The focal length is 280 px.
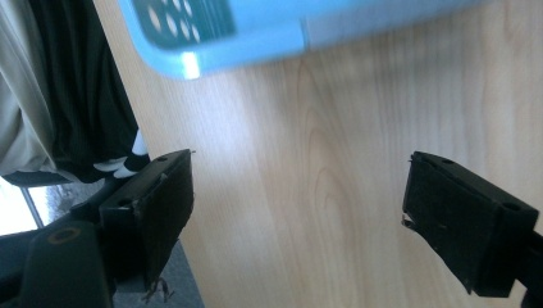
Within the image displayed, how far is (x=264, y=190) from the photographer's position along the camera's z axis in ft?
0.691

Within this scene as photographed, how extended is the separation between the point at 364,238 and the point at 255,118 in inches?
4.90

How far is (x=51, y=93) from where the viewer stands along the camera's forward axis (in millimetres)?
241

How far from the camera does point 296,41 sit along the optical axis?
10.5 cm

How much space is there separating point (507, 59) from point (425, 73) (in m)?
0.050

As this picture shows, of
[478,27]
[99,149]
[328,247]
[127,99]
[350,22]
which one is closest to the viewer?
[350,22]

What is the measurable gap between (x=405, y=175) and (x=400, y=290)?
0.330 ft

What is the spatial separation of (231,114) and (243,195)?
6.2 centimetres

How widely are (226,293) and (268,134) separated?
14.4 centimetres

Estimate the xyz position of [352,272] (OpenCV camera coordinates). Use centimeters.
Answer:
(6.6, 9.7, 22.5)

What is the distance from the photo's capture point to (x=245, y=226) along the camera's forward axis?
0.220 metres

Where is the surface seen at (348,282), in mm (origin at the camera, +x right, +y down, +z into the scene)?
(64, 106, 228)

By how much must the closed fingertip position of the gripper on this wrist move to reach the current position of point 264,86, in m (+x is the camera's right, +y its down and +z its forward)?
(-0.013, -0.052, 0.078)

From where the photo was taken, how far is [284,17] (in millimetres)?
176

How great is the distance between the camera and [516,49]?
0.175 meters

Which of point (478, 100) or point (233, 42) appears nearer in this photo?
point (233, 42)

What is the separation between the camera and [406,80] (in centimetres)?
18.4

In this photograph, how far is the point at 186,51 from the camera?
109mm

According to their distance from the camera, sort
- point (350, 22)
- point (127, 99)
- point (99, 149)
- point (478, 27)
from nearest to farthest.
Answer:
point (350, 22) → point (478, 27) → point (127, 99) → point (99, 149)

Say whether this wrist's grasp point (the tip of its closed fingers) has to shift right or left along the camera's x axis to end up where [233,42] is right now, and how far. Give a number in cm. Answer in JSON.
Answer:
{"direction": "left", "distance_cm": 2.3}

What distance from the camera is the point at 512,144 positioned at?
0.624 feet

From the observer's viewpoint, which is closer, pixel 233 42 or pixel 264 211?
pixel 233 42

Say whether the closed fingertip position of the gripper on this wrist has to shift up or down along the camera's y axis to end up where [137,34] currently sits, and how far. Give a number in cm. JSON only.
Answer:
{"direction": "up", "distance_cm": 5.3}

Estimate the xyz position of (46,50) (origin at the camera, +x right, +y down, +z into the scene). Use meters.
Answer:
(-0.180, -0.082, 0.222)

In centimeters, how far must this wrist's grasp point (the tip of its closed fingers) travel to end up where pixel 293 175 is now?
9.4

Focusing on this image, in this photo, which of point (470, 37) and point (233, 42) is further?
point (470, 37)

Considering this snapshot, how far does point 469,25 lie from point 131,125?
279mm
